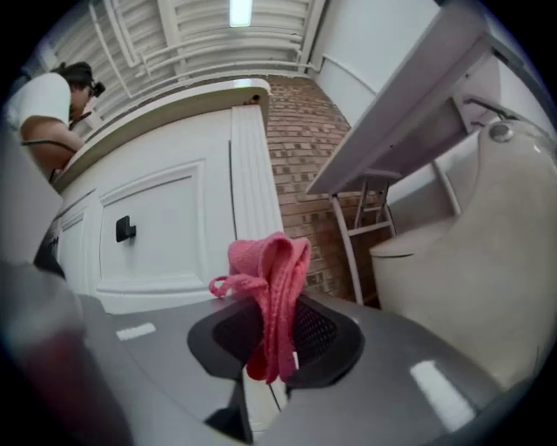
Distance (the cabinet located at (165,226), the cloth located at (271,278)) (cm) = 14.3
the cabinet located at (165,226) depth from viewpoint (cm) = 13.0
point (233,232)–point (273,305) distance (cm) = 8.4
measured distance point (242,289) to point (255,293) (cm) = 0.9
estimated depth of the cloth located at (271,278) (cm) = 8.8
